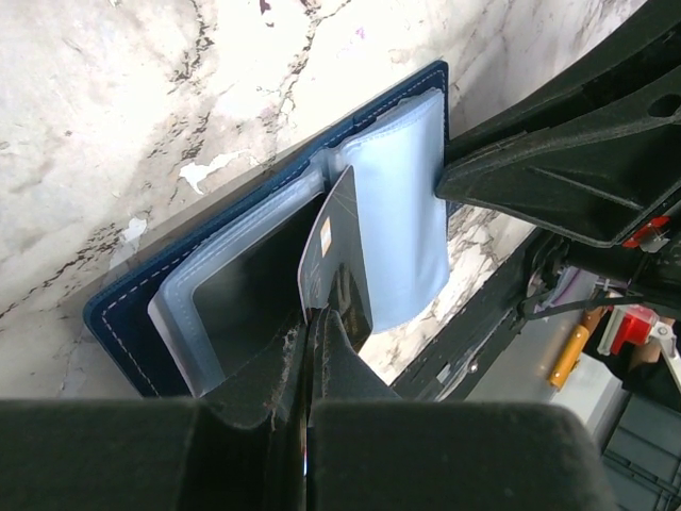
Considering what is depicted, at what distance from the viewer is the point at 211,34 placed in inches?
4.30

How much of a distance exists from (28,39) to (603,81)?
0.182m

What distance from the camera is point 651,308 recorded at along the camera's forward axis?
15.28 inches

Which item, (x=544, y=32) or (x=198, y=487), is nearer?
(x=198, y=487)

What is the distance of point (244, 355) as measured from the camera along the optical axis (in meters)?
0.138

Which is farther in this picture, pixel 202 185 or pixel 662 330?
pixel 662 330

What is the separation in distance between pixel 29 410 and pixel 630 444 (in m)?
2.826

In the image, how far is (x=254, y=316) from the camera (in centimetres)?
13.8

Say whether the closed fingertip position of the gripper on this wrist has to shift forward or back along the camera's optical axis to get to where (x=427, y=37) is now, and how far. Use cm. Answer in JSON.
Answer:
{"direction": "forward", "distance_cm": 2.4}

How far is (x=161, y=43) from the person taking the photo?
0.101 m

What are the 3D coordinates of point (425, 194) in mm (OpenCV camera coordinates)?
(34, -24, 184)

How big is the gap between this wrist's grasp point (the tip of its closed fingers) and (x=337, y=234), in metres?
0.029

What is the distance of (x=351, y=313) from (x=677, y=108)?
0.425ft

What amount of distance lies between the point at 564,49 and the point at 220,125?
0.250 meters

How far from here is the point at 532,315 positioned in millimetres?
404

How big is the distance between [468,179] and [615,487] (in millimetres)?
2597

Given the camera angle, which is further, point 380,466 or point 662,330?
point 662,330

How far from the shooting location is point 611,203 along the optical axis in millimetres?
192

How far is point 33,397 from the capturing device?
4.28 inches

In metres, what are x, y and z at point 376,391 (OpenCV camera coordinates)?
(0.006, 0.024, 0.082)

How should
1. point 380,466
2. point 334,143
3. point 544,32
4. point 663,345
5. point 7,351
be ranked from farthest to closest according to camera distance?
point 663,345 > point 544,32 > point 334,143 > point 7,351 > point 380,466

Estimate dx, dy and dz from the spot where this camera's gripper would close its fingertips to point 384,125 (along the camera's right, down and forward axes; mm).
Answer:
(24, -65, 10)

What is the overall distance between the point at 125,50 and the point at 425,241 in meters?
0.132

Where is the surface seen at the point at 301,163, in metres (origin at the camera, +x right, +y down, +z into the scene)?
(-0.012, -0.029, 0.144)

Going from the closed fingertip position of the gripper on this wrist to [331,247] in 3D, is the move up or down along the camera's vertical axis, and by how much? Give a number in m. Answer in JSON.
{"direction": "up", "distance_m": 0.023}

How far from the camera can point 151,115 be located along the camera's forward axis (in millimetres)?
106

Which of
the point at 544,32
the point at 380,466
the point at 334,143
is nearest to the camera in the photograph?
the point at 380,466
